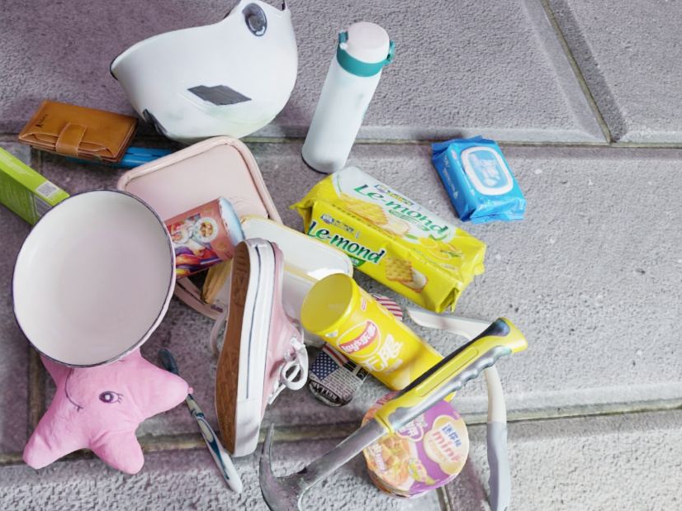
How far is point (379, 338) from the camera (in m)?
0.808
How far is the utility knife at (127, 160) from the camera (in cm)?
101.4
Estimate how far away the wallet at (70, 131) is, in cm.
99.7
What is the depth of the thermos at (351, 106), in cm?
99.9
